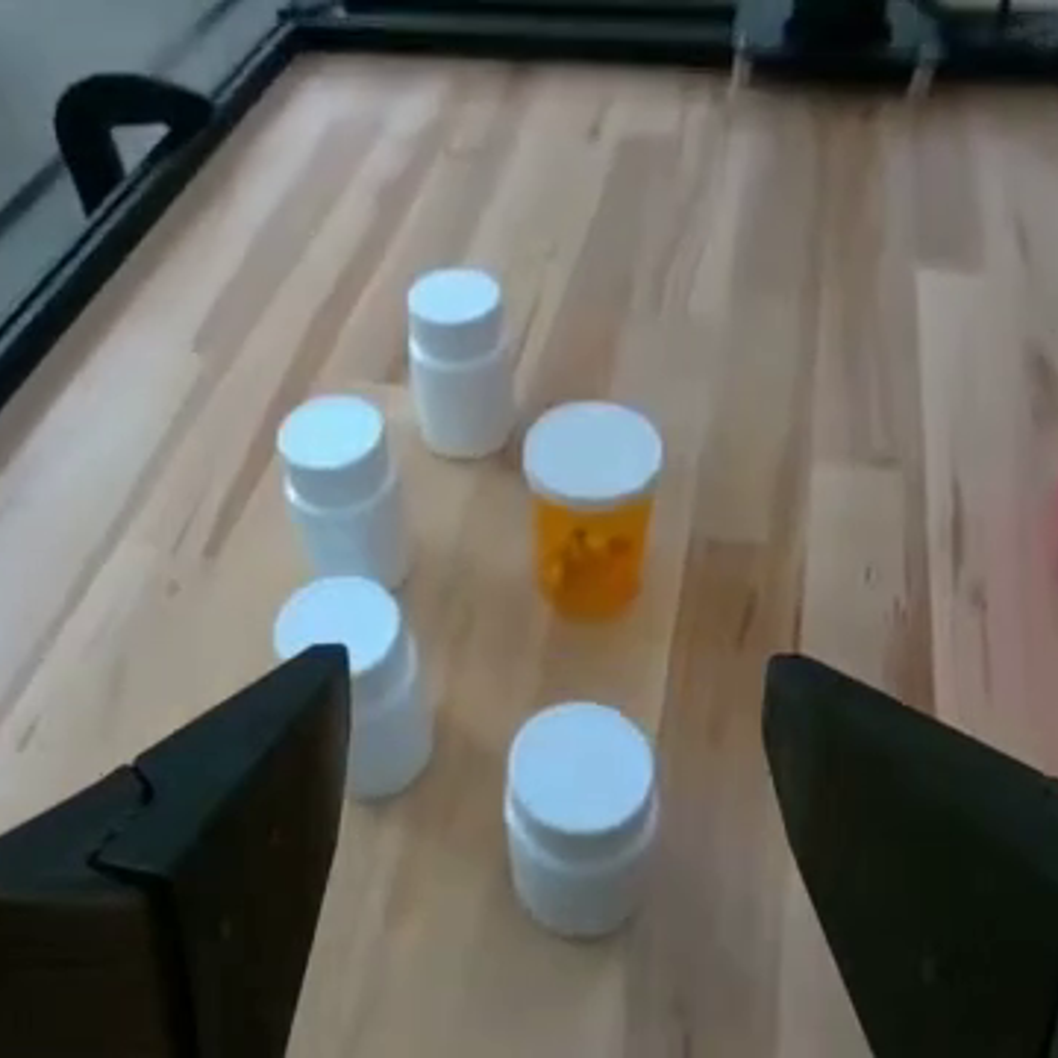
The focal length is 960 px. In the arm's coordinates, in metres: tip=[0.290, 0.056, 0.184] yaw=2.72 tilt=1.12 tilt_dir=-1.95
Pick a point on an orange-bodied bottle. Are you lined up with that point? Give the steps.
Orange-bodied bottle: at (592, 442)
Going straight down, the gripper lands: below the image
Error right in the image ~ 0.014 m
Error up in the image ~ 0.175 m
Image right, in the arm's axes = (cos(yaw), sin(yaw)) = (cos(2.72), sin(2.72)) = (-0.912, 0.409)
Image up, in the arm's axes = (-sin(yaw), cos(yaw)) = (-0.409, -0.912)
Move = error right * image right + error up * image up = 0.014 * (-0.912, 0.409) + 0.175 * (-0.409, -0.912) = (-0.084, -0.154) m
Goal = tip + move = (0.290, 0.056) + (-0.084, -0.154) = (0.206, -0.098) m
Length of the move = sqrt((-0.084)**2 + (-0.154)**2) = 0.175 m
Lined up (within 0.02 m)? 0.175 >= 0.02, so no
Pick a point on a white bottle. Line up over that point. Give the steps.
White bottle: at (456, 307)
Going straight down, the gripper lands: below the image
Error right in the image ~ -0.031 m
Error up in the image ~ 0.246 m
Image right, in the arm's axes = (cos(yaw), sin(yaw)) = (cos(2.72), sin(2.72)) = (-0.912, 0.409)
Image up, in the arm's axes = (-sin(yaw), cos(yaw)) = (-0.409, -0.912)
Move = error right * image right + error up * image up = -0.031 * (-0.912, 0.409) + 0.246 * (-0.409, -0.912) = (-0.072, -0.237) m
Goal = tip + move = (0.290, 0.056) + (-0.072, -0.237) = (0.218, -0.181) m
Length of the move = sqrt((-0.072)**2 + (-0.237)**2) = 0.248 m
Lined up already (within 0.02 m)? 0.248 >= 0.02, so no
